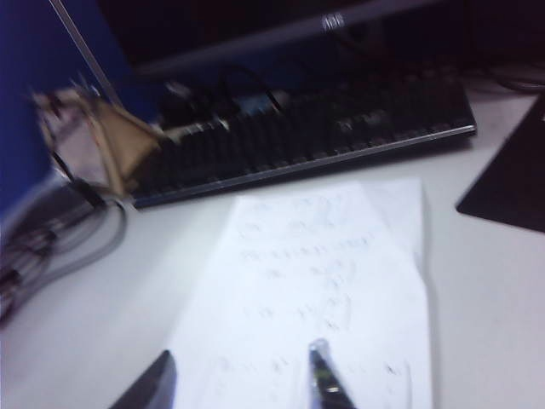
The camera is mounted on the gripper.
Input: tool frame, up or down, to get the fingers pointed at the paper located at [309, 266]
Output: down
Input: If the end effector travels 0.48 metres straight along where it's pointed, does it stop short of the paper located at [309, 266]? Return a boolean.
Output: false
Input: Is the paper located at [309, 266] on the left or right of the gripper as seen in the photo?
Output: right
